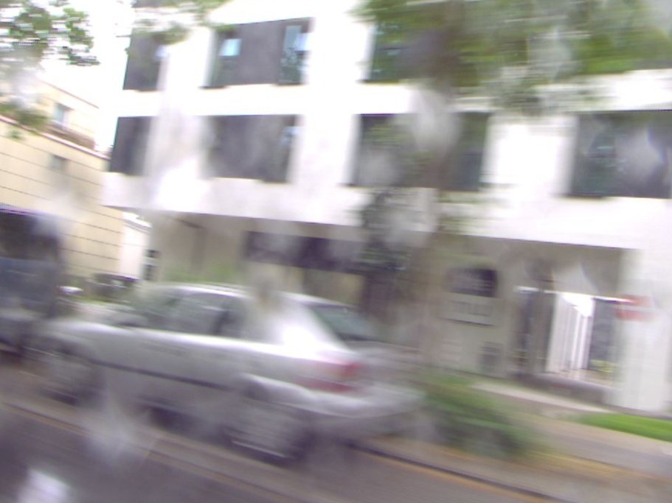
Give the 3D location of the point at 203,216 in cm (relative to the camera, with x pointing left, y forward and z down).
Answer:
(514, 2869, -129)

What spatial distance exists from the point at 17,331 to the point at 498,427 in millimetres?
6013

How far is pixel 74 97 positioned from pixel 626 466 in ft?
119

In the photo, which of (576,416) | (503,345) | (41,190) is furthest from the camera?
(41,190)

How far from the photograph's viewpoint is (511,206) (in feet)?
62.1

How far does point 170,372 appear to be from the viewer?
22.4ft

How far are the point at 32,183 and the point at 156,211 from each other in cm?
1193

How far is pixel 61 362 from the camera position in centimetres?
771

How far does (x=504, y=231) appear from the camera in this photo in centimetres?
1890

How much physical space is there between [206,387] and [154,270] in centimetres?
2388

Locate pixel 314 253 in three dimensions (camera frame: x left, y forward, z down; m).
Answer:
(0.74, 25.75, 0.09)

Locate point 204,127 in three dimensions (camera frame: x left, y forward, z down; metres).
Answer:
(4.56, 25.81, -4.16)

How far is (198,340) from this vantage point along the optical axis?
682cm

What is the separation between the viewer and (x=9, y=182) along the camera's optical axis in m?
33.7

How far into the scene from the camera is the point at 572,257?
20.8 metres

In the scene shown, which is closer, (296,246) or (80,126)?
(296,246)

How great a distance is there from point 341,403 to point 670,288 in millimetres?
14155

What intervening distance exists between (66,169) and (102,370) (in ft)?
105

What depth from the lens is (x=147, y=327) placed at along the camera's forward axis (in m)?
7.45

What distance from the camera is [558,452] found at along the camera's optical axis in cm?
860

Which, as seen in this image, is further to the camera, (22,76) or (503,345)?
(503,345)

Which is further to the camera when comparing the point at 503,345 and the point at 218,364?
the point at 503,345

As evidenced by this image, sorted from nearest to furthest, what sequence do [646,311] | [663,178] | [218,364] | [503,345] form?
[218,364] < [646,311] < [663,178] < [503,345]
